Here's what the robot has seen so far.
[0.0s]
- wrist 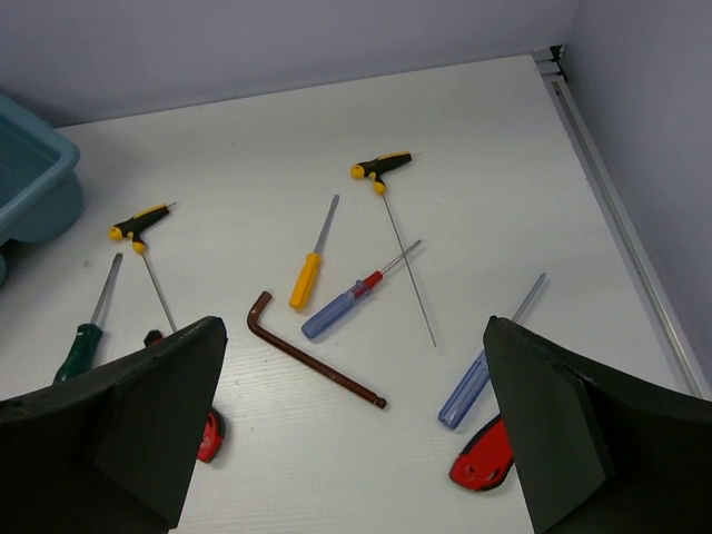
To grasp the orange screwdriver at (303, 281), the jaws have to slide left.
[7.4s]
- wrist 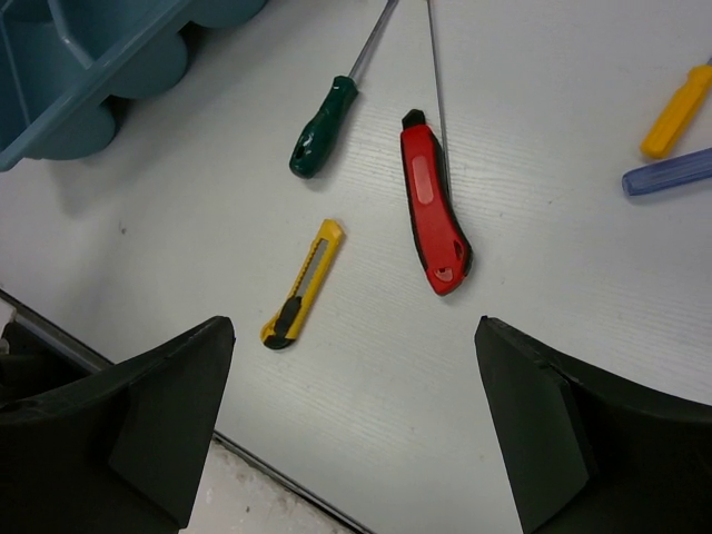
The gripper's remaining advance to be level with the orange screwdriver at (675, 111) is 7.3 inches.
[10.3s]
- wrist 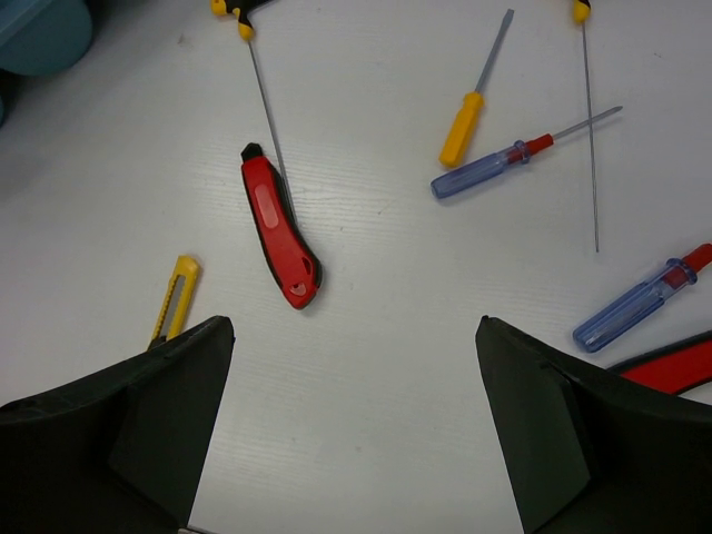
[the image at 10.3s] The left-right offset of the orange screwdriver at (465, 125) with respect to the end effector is 3.6 inches to the right.
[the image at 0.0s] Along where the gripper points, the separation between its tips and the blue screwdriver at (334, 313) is 6.9 inches.
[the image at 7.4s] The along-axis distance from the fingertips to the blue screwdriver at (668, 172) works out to 6.0 inches.
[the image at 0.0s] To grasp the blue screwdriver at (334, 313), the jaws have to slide left.
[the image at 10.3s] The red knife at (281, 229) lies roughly 9.1 inches from the fingertips.
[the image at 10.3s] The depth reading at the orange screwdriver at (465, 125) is 14.2 inches.
